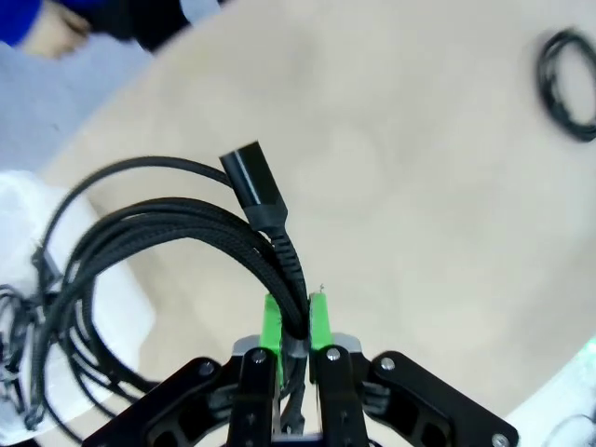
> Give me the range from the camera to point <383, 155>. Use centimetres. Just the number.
30.3
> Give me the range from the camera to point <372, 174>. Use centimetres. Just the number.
30.6
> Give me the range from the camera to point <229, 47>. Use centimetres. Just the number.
28.9
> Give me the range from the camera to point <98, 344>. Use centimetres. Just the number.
14.4
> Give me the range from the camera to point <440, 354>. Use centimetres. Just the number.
33.0
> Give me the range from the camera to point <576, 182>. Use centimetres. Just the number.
30.2
